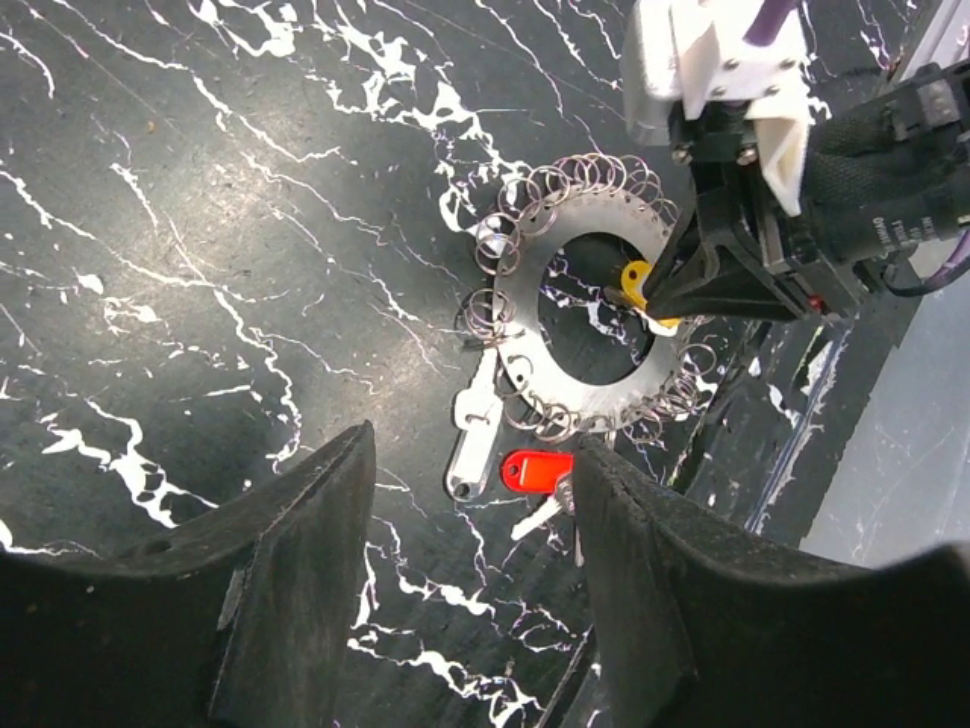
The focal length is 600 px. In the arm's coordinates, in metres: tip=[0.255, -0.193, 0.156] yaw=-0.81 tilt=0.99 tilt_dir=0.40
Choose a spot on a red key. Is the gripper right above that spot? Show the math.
Red key: pixel (531, 470)
Spot straight below the gripper: (328, 415)
Gap right in the image ~ 0.107 m
Gap up in the image ~ -0.031 m
Image right, in the arm's axes = (cos(yaw), sin(yaw)) = (cos(-0.81), sin(-0.81)) = (0.689, -0.724)
Image up, in the arm's axes = (-sin(yaw), cos(yaw)) = (0.724, 0.689)
Move = gap right * image right + gap up * image up = 0.107 * (0.689, -0.724) + (-0.031) * (0.724, 0.689) = (0.051, -0.099) m
Goal = tip + move = (0.255, -0.193) + (0.051, -0.099) = (0.306, -0.292) m
Length of the move = sqrt(0.051**2 + (-0.099)**2) = 0.111 m
Lined up (within 0.02 m)? 0.111 >= 0.02, so no
